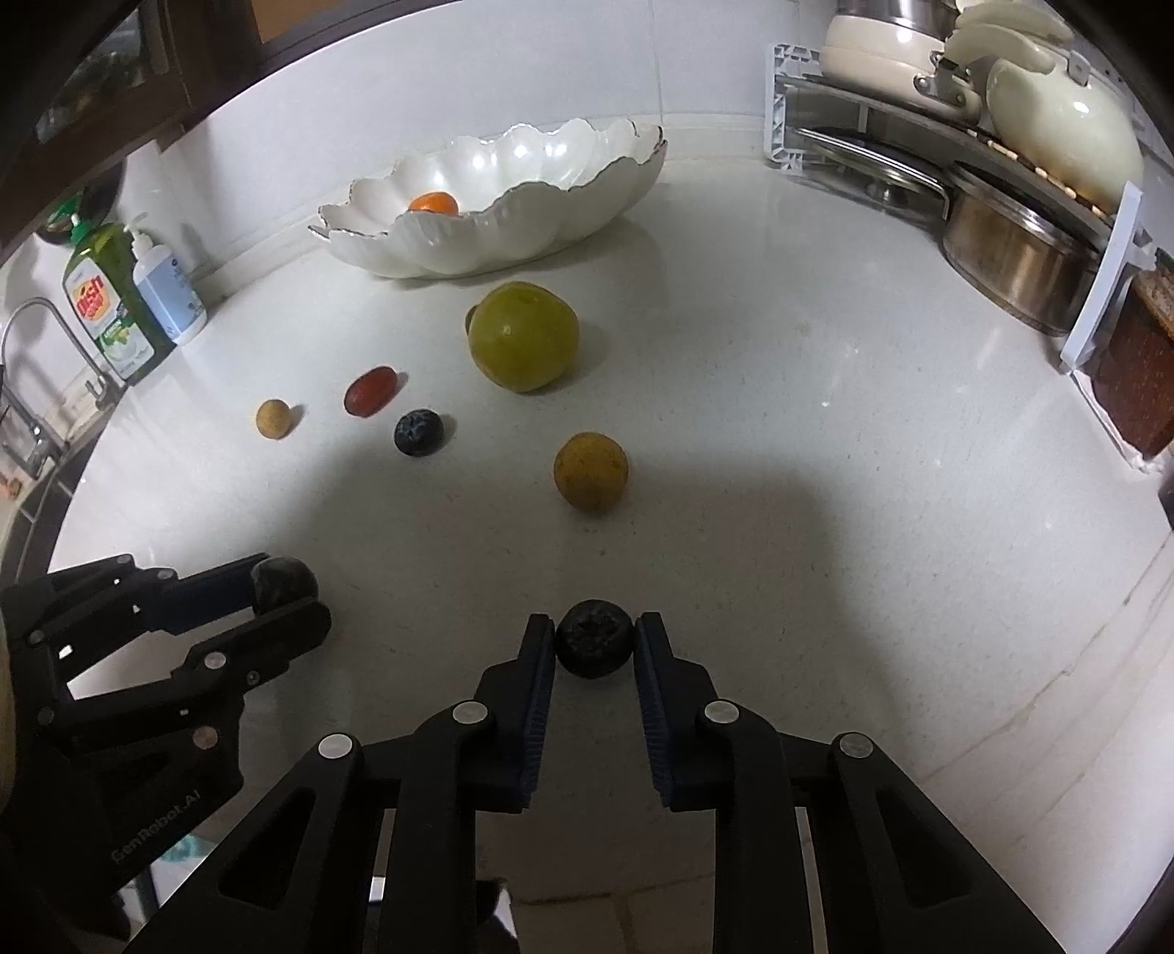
To make 'the dark blueberry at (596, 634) is ___ the camera than the orange fruit at (446, 203)' true, which would you put in the blank, farther from or closer to? Answer: closer to
If the lens is focused on the orange fruit at (446, 203), should I tell the photographer to turn the focus nearer or farther to sharpen the dark blueberry? Answer: nearer
